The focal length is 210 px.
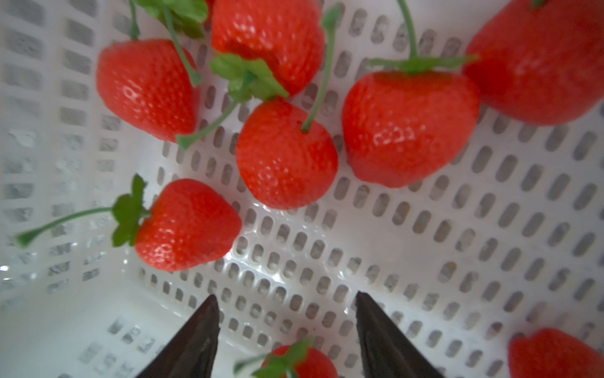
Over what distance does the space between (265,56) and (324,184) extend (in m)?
0.044

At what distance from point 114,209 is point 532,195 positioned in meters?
0.166

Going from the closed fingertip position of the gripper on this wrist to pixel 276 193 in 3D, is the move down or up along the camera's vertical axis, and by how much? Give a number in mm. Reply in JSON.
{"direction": "up", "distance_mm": 48}

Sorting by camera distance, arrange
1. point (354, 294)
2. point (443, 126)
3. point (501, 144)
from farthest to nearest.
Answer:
point (354, 294)
point (501, 144)
point (443, 126)

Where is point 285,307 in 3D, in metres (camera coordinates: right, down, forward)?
(-0.002, 0.068, 0.127)

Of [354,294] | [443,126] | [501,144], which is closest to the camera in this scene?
[443,126]

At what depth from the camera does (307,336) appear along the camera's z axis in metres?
0.126

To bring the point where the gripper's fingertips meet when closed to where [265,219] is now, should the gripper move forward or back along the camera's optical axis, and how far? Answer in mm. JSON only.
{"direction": "forward", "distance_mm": 23}

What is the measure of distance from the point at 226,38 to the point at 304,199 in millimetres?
55

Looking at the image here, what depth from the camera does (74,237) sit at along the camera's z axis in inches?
4.32

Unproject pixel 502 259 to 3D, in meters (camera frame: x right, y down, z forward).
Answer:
(0.094, 0.030, 0.093)

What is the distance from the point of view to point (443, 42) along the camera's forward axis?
0.276 ft

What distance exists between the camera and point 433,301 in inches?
4.09

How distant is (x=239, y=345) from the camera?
135mm

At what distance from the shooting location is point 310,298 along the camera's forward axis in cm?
12.2

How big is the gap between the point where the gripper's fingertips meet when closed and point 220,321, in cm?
3.2

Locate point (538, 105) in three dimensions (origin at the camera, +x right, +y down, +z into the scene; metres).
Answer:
(0.070, -0.021, 0.059)

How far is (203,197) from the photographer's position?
9.2 cm

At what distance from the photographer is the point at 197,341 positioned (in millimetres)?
62

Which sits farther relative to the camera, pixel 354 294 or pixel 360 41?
pixel 354 294

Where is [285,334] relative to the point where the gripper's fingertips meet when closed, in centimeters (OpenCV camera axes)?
(-0.3, 3.4, 3.5)

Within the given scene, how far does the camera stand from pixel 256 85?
0.076m

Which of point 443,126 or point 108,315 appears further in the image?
point 108,315

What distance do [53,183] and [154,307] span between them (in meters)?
0.096

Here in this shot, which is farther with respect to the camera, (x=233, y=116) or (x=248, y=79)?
(x=233, y=116)

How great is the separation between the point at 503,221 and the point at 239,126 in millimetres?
126
